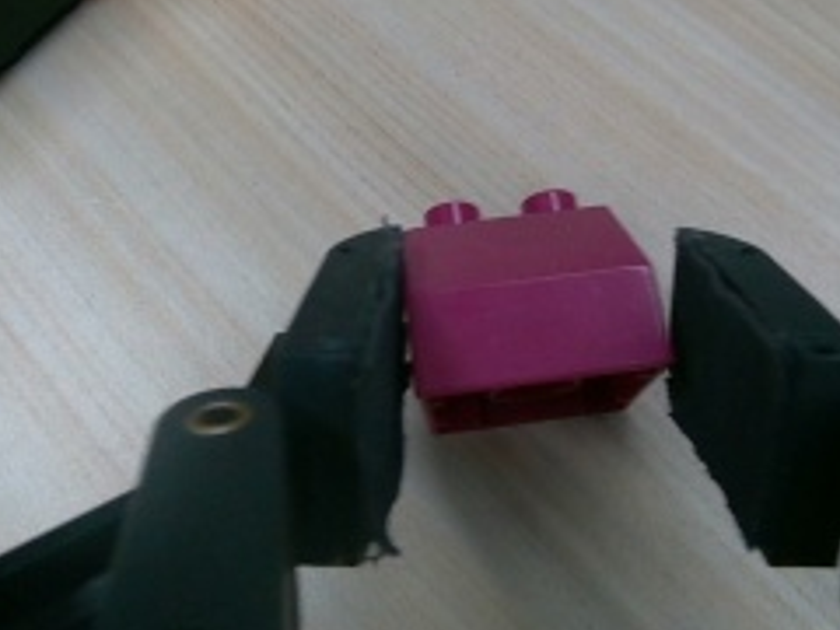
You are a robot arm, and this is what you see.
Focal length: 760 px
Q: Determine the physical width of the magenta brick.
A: 2.8 centimetres
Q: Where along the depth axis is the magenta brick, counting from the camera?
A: It's about 8.5 centimetres away.
